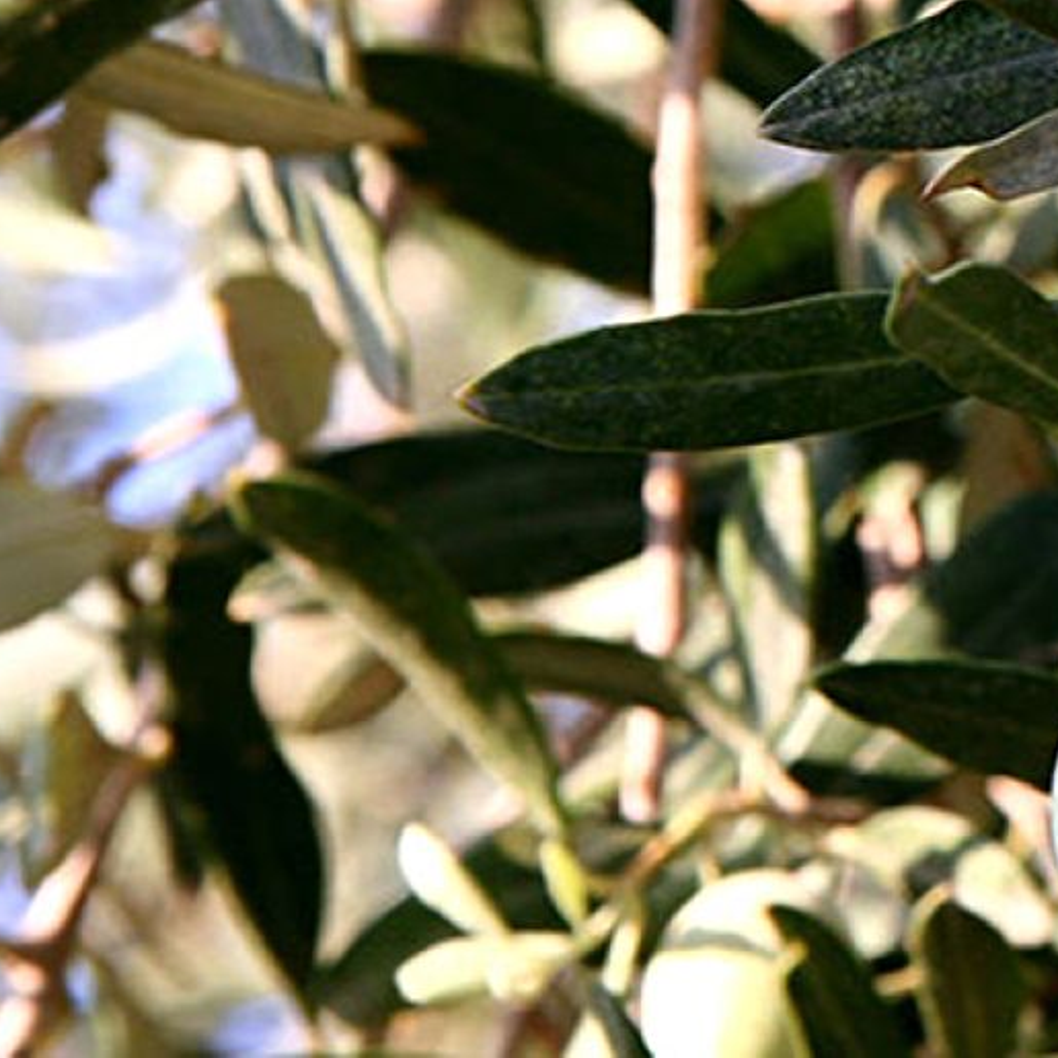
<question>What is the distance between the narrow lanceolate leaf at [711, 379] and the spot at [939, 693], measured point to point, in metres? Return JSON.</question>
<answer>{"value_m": 0.075}</answer>
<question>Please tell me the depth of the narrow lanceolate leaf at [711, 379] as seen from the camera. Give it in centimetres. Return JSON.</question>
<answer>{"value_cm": 31.0}</answer>
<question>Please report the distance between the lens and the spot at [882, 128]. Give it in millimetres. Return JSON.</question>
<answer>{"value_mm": 308}</answer>
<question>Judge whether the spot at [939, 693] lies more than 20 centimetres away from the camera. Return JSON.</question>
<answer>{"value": true}</answer>
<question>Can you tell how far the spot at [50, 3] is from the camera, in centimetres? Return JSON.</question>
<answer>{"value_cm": 39.0}</answer>
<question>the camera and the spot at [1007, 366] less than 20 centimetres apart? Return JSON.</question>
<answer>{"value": false}</answer>
